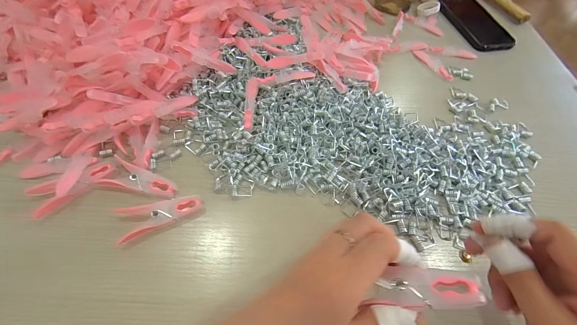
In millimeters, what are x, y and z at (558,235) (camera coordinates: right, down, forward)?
(165, 45, 165)

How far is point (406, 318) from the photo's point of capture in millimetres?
159

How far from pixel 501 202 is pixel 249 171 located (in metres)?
0.27

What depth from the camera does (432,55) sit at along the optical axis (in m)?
0.43

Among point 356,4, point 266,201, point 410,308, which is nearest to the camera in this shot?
point 410,308

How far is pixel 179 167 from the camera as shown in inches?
11.95

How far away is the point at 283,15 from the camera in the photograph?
0.44m

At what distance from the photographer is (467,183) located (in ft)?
0.97

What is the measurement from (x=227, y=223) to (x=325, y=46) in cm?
26.9

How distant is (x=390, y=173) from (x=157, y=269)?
25.0cm

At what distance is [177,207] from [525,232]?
0.915ft

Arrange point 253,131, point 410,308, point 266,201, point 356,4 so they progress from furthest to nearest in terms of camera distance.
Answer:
point 356,4, point 253,131, point 266,201, point 410,308

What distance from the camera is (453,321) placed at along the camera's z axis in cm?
23.0

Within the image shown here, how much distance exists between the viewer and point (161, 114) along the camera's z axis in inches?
12.21

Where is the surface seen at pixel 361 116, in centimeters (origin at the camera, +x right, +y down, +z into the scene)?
(9.3, -5.9, 34.7)

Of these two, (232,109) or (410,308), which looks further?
(232,109)

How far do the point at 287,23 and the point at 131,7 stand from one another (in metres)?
0.23

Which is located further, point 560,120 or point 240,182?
point 560,120

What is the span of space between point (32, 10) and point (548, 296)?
0.57 m

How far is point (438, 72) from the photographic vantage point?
40.8 cm

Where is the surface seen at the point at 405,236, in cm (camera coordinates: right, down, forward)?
(11.5, 7.3, 26.7)

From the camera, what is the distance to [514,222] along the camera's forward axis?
0.598ft

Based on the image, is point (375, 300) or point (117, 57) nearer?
point (375, 300)
